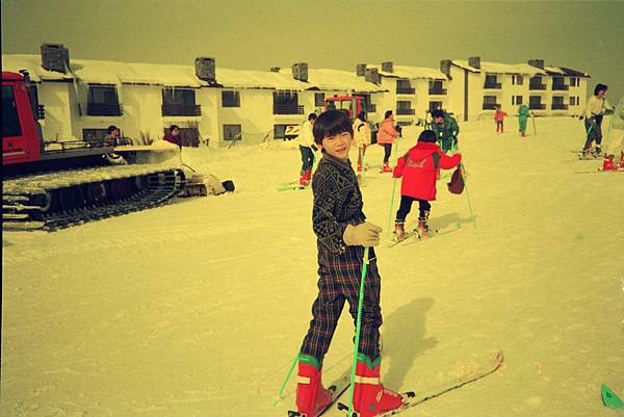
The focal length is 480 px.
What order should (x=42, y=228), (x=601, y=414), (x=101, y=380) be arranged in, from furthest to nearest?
(x=42, y=228) → (x=101, y=380) → (x=601, y=414)

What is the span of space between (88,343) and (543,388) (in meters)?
3.80

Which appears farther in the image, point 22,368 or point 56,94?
point 56,94

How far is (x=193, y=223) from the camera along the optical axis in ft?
31.3

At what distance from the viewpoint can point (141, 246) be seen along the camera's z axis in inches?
308

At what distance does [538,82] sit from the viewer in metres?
61.4

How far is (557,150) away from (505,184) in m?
7.00

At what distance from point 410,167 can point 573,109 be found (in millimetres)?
66245

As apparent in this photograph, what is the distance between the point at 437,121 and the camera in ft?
37.6

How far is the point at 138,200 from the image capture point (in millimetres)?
12242

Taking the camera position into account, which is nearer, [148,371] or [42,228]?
[148,371]

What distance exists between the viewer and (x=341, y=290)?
303 cm

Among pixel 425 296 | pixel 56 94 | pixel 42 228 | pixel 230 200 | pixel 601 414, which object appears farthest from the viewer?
pixel 56 94

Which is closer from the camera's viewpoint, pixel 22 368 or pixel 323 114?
pixel 323 114

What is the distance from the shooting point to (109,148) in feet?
44.6

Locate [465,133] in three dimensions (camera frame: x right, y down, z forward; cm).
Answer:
(846, -413, 2656)

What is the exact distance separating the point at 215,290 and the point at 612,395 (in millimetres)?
4024

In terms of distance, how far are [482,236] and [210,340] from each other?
464cm

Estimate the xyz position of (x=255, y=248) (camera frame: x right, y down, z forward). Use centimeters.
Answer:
(-88, 61, 747)

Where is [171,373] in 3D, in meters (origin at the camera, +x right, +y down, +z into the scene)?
(-1.12, 1.32, 3.85)

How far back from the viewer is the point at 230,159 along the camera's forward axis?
67.1ft

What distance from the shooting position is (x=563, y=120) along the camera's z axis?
34781mm

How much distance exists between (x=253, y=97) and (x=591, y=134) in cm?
2843
